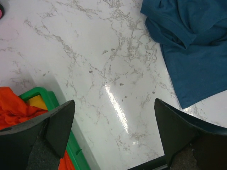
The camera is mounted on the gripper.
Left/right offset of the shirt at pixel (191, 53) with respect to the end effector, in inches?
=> Right by 7.1 in.
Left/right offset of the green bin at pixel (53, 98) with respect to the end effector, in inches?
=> Left by 6.1 in.
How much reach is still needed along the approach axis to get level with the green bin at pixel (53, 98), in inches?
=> 4.5 in.
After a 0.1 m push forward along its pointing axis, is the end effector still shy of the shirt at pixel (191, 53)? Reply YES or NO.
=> YES.
